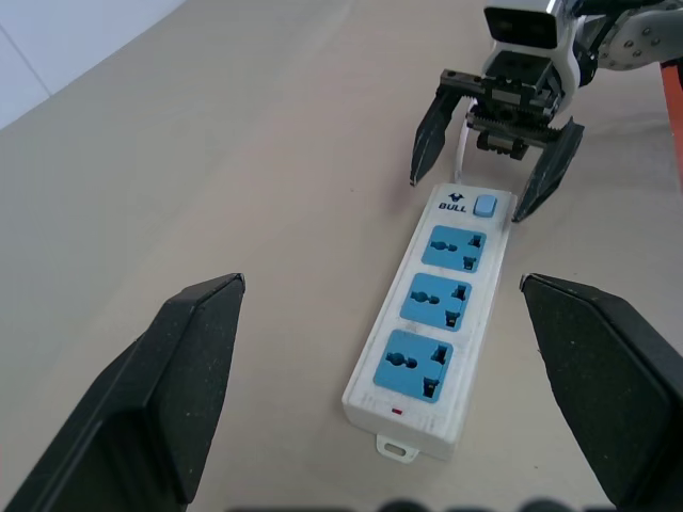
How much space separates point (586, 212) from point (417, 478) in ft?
0.745

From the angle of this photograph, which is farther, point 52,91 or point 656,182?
point 52,91

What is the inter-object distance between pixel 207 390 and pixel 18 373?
0.307 meters

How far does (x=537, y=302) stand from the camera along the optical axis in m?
0.096

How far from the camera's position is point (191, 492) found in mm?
69

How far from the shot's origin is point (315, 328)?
0.926ft

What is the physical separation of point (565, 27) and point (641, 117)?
183 millimetres

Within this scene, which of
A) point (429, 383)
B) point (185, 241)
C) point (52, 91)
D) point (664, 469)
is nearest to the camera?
point (664, 469)

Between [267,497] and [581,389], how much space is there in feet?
0.638

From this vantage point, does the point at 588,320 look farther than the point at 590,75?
No

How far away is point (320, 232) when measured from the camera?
13.48 inches

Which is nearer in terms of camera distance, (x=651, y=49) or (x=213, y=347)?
(x=213, y=347)

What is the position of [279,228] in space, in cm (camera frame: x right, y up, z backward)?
(-5.3, 2.4, -35.2)

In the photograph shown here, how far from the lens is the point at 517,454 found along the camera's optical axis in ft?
0.700

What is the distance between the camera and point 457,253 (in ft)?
0.880

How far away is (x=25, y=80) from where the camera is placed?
21.46 inches

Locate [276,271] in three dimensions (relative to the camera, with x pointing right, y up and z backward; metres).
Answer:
(-0.050, -0.010, -0.322)

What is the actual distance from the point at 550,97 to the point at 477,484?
0.236 meters

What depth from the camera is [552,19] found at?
0.228m

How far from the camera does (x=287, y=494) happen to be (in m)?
0.220

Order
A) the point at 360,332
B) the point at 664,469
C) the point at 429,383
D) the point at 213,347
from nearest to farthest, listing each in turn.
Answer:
1. the point at 664,469
2. the point at 213,347
3. the point at 429,383
4. the point at 360,332

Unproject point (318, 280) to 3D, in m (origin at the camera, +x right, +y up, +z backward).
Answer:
(-0.018, -0.016, -0.310)

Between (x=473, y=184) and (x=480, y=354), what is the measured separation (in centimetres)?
15.5
